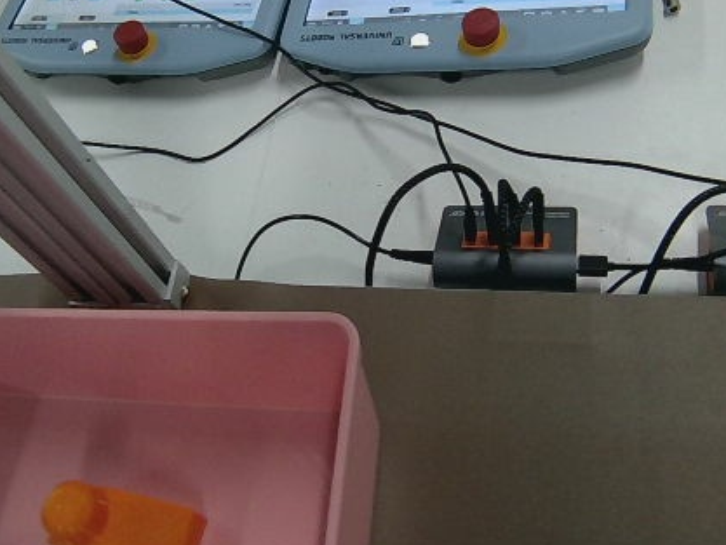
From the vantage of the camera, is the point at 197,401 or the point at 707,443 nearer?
the point at 707,443

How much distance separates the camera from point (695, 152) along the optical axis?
0.59 meters

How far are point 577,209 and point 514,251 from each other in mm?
75

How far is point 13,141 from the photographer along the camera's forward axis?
0.33m

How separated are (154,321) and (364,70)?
36.2 centimetres

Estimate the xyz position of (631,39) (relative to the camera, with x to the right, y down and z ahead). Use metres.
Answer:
(0.201, -0.175, 0.609)

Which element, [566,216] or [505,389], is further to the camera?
[566,216]

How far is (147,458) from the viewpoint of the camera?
0.44 m

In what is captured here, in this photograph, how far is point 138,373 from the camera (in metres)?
0.42

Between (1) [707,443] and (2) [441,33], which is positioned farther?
(2) [441,33]

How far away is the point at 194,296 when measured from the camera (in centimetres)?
47.4

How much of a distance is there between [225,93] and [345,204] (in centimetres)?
17.6

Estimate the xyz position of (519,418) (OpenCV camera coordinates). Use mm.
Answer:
(79, 74, 411)

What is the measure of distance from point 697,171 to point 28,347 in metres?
0.46

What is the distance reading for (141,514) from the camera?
390 millimetres

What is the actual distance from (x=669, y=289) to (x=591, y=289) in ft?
0.17

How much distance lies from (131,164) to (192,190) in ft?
0.23

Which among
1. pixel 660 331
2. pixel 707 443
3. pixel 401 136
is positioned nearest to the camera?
pixel 707 443

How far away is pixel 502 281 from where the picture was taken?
1.632 ft

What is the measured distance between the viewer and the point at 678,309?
422 mm

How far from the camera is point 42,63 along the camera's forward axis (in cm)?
73.8

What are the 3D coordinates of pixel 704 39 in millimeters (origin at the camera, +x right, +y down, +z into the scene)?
(266, -182, 634)

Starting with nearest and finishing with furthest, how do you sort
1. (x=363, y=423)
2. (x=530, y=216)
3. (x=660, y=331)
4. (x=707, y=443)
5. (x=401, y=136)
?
1. (x=363, y=423)
2. (x=707, y=443)
3. (x=660, y=331)
4. (x=530, y=216)
5. (x=401, y=136)
